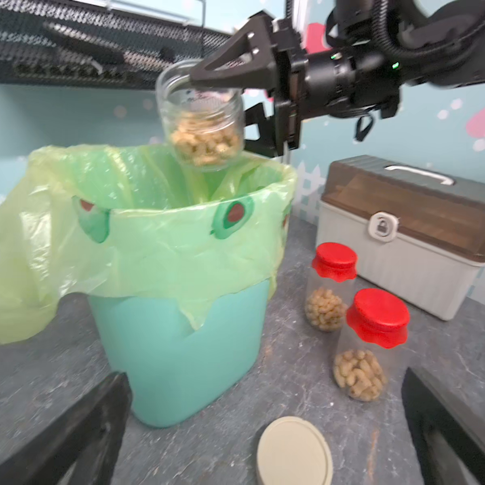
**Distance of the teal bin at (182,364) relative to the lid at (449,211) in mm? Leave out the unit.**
469

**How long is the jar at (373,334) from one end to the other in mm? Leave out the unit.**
138

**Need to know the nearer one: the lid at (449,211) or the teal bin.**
teal bin

